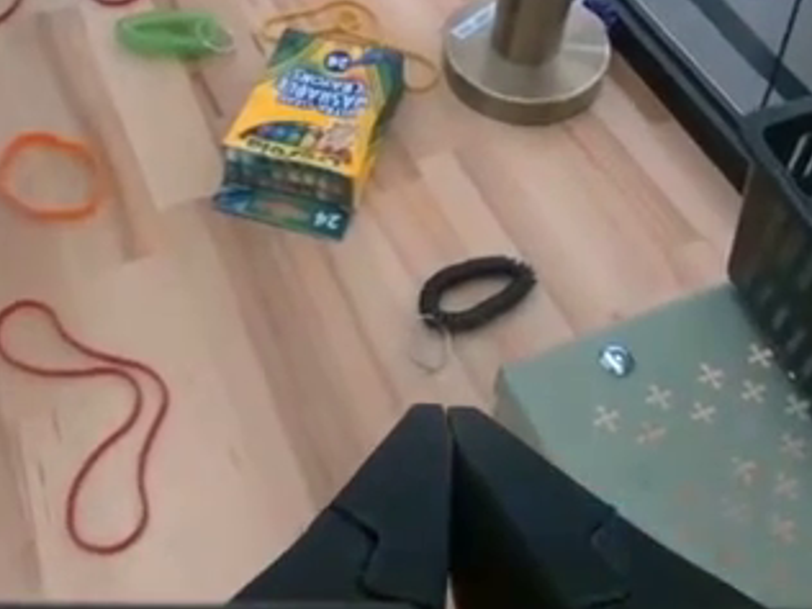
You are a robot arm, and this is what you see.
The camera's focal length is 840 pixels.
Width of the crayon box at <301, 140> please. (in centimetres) Around 7.5 cm across.
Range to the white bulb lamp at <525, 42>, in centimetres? 46.3 cm.
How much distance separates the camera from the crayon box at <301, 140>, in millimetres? Close to 430 mm.
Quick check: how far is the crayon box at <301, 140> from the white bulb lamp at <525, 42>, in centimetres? About 14.0 cm apart.
